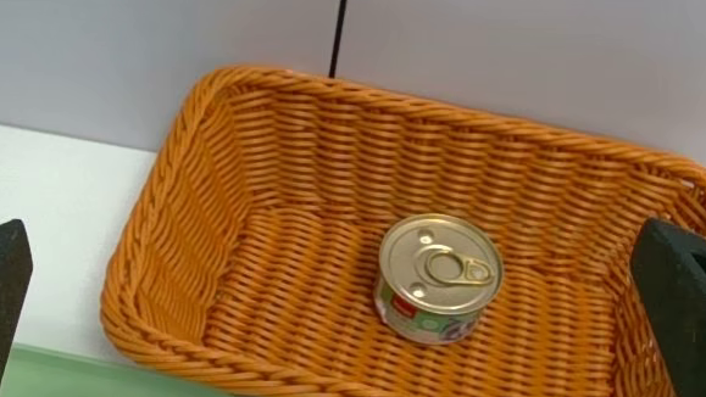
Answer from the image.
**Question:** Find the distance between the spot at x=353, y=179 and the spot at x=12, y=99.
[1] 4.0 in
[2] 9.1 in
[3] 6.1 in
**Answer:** [2] 9.1 in

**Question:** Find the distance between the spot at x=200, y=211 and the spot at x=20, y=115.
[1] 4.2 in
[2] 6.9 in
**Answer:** [2] 6.9 in

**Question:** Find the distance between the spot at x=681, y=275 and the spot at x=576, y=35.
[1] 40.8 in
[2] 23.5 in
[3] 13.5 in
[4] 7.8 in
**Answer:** [3] 13.5 in

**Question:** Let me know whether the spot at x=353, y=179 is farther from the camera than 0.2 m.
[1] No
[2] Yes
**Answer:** [2] Yes

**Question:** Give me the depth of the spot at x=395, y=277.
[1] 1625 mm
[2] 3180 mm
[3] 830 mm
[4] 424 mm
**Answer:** [4] 424 mm

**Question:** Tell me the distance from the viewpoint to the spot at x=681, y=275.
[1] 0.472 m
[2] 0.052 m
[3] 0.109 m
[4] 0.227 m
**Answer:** [3] 0.109 m

